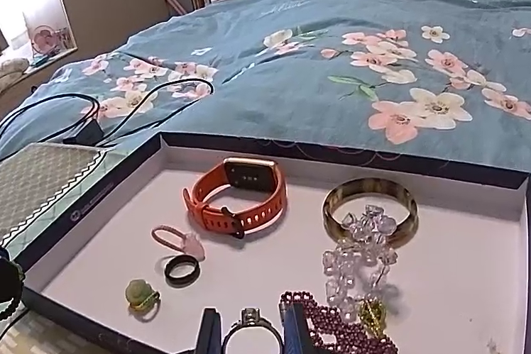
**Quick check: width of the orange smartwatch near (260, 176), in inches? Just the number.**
2.7

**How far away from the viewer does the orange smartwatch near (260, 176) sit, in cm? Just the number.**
31.3

